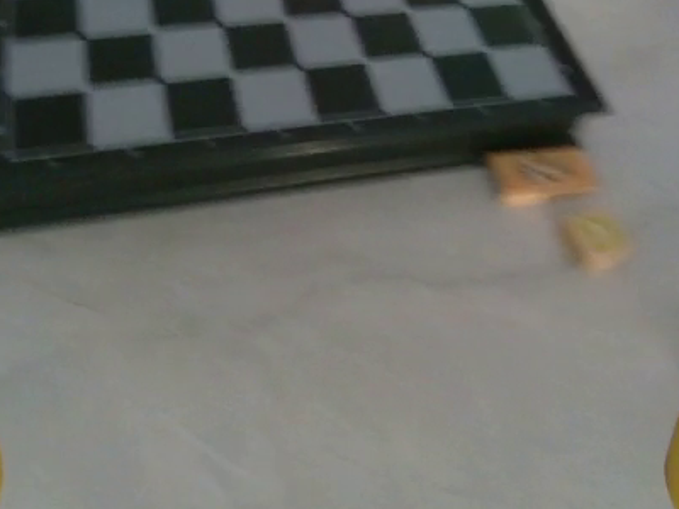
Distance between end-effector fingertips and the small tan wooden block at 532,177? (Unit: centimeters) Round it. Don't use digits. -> thirty-three centimetres
